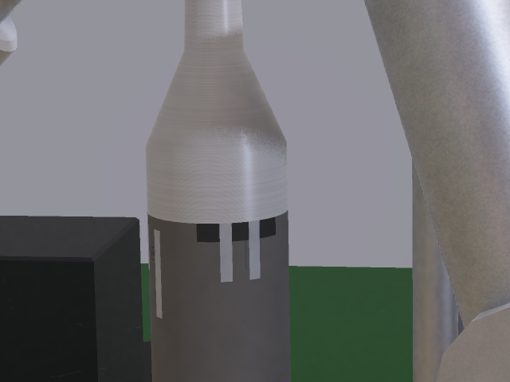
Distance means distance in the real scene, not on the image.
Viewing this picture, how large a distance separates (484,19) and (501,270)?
0.275 ft

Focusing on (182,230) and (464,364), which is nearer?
(464,364)

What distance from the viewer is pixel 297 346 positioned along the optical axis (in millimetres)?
4681

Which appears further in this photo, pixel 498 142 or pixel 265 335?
pixel 265 335

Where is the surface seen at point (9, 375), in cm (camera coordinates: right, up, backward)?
(-27.4, -20.7, -209.8)

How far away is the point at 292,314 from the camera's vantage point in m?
4.997

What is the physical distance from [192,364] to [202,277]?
4.8 cm

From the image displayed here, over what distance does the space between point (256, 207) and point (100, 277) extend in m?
1.125

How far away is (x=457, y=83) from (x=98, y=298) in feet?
4.878

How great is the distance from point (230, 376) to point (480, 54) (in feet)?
1.329

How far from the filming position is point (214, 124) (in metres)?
0.971

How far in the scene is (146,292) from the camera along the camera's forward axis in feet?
17.316

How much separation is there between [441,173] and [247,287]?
1.192 ft

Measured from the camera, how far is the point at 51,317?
2078 millimetres

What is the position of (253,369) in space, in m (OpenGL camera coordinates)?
(-0.001, -0.095, -0.993)

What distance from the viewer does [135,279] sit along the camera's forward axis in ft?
7.438

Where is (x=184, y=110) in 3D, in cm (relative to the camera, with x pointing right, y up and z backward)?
(-3.7, 4.2, -97.7)

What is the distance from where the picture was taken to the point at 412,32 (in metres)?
0.624

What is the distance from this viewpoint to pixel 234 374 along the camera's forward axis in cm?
98.9

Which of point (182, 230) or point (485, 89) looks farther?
point (182, 230)

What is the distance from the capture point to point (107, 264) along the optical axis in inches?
83.45
